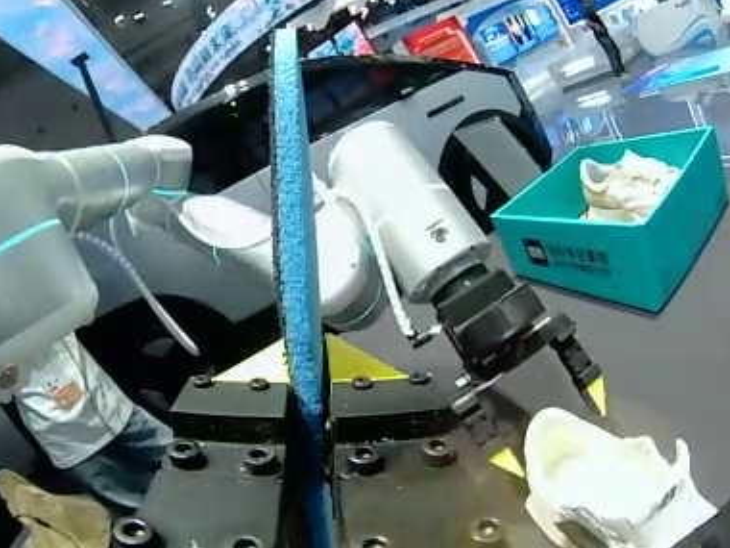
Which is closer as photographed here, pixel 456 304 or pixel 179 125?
pixel 456 304

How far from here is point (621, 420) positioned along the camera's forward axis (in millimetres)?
371

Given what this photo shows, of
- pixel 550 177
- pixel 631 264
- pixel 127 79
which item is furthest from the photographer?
pixel 127 79

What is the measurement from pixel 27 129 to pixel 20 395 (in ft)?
20.664

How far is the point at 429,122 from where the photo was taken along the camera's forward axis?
8.793 feet

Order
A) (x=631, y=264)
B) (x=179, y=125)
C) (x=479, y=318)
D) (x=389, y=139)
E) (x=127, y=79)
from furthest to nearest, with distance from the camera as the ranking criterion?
(x=127, y=79) → (x=179, y=125) → (x=631, y=264) → (x=389, y=139) → (x=479, y=318)

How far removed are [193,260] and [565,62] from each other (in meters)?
6.160

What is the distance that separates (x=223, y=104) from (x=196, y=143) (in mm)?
320

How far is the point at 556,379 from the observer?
49.5cm

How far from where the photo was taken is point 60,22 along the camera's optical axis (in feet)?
12.666

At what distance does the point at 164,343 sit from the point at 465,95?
9.092 feet

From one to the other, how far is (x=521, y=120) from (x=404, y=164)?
9.856ft

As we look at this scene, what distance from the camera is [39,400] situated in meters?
0.916

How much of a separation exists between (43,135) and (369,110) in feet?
18.668

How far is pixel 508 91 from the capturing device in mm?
2853

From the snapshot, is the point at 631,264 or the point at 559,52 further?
the point at 559,52

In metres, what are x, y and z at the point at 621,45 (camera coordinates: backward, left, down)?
(-4.965, -4.429, -3.397)

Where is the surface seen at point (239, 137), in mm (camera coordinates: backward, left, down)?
(-2506, 835, -898)

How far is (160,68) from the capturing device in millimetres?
5780

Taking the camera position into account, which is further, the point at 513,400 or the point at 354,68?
the point at 354,68

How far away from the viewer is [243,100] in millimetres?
2452

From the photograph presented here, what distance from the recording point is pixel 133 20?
4.832 meters

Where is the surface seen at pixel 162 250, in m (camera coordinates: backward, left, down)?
(-2.400, 1.299, -0.112)
